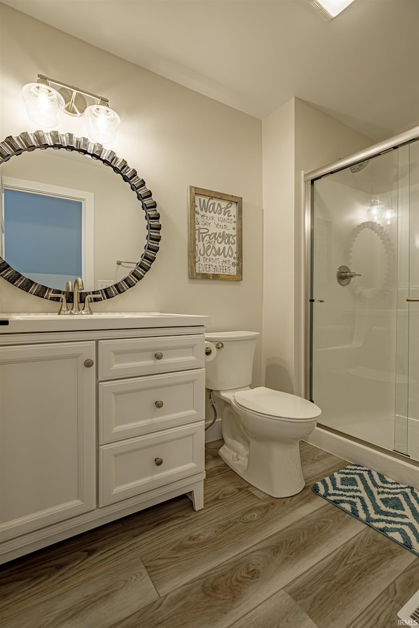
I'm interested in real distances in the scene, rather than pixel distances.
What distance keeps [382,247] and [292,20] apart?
4.35 feet

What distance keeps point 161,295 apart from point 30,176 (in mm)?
888

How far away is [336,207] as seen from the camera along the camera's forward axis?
86.3 inches

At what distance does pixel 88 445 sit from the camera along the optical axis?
1.15 meters

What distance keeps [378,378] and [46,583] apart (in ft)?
6.65

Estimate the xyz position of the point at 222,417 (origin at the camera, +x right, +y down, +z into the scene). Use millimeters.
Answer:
(84, 653, 1962)

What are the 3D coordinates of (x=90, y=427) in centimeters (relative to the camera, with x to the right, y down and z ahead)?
(-44, 42, 116)

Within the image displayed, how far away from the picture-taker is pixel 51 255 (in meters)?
1.54

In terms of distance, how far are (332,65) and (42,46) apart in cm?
159

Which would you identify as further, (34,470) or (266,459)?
(266,459)

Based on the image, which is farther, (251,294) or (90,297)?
(251,294)

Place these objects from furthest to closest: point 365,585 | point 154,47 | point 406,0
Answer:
point 154,47
point 406,0
point 365,585

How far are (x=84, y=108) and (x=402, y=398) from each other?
2.42m

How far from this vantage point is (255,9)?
151 cm

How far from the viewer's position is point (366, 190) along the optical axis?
2.06m

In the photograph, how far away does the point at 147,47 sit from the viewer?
5.63 feet

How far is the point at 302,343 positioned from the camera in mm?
2201

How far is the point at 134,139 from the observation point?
1800 mm

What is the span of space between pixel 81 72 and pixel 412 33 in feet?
5.77

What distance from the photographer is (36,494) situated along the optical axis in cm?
106

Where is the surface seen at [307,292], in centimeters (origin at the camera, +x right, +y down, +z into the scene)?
(70, -16, 223)

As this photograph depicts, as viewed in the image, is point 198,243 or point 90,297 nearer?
point 90,297

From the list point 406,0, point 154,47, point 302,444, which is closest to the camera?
point 406,0
